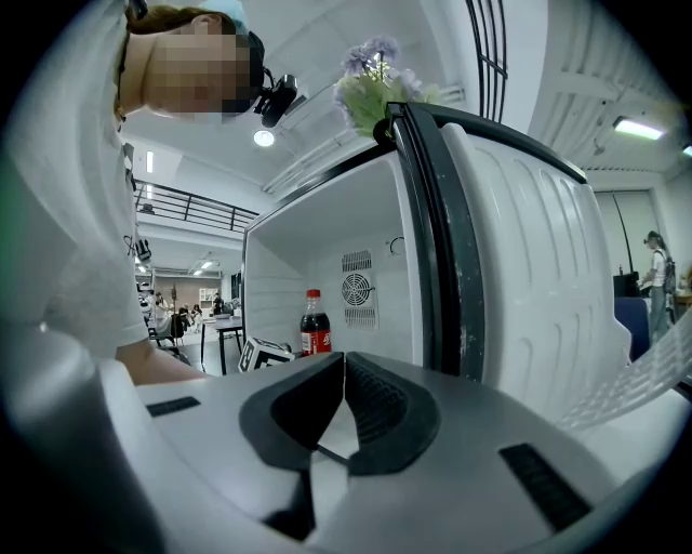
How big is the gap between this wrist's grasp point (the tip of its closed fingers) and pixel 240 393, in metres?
0.067

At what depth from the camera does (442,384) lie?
6.1 centimetres

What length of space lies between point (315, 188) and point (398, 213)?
0.164 metres

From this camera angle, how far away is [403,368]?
0.263ft

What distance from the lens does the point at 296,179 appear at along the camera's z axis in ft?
14.235

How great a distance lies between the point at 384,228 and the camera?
1.206 ft

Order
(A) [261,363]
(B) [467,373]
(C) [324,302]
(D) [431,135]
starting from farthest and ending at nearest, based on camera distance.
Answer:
(C) [324,302] > (A) [261,363] > (D) [431,135] > (B) [467,373]

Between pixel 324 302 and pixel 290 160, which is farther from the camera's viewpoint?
pixel 290 160

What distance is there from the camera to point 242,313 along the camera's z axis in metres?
0.354

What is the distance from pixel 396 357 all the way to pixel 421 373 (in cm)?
32.9

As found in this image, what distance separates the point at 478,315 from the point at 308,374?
104mm

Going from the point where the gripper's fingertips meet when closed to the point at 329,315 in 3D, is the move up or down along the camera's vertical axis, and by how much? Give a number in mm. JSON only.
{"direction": "down", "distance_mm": 74}

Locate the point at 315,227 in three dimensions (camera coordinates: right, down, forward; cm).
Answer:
(-7.2, -10.3, 36.2)

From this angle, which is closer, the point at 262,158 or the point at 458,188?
the point at 458,188

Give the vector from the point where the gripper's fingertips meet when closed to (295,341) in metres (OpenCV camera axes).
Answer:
(-0.142, 0.147, 0.338)

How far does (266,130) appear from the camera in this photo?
2.807 m

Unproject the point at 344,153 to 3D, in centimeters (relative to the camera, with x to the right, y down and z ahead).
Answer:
(-6.1, -289.8, 344.4)

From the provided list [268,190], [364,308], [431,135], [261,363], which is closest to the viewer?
[431,135]

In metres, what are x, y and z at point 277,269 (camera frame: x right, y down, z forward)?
(-0.192, -0.008, 0.431)

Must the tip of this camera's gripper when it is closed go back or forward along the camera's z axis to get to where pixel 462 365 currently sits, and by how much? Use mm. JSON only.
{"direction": "back", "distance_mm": 26}

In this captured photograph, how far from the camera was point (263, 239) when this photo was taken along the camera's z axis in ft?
1.281

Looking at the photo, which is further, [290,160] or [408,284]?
[290,160]

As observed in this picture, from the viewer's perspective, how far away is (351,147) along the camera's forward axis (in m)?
3.324

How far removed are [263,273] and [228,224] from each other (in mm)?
4562

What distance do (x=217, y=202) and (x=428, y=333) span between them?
4.947 meters

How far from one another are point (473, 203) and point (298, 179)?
17.287ft

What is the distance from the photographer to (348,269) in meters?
0.442
